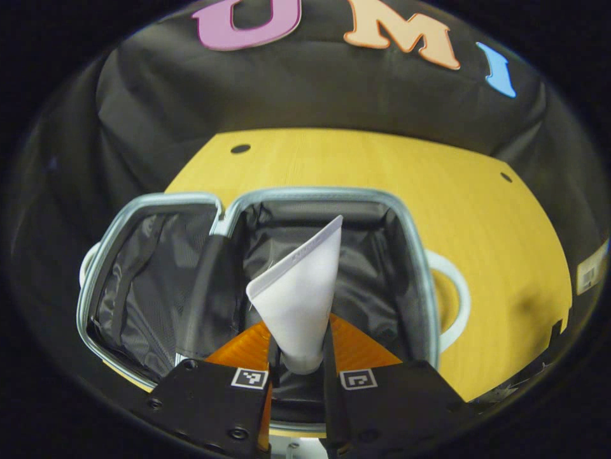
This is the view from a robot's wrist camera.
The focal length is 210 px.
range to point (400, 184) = 38.1 centimetres
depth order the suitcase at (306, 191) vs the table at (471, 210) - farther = the table
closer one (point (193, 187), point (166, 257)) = point (166, 257)
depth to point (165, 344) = 16.4 centimetres
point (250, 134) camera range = 53.9 centimetres
